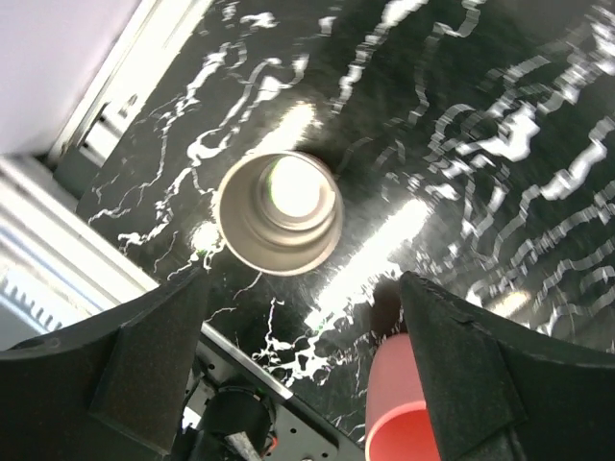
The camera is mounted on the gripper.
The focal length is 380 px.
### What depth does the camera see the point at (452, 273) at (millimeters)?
about 310 millimeters

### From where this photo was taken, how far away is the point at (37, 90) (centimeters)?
about 29.7 centimeters

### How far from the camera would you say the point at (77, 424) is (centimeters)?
about 6.9 centimeters

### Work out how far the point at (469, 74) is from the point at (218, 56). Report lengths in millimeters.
about 189 millimeters

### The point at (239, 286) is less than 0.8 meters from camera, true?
yes

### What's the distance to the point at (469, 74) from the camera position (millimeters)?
about 272 millimeters

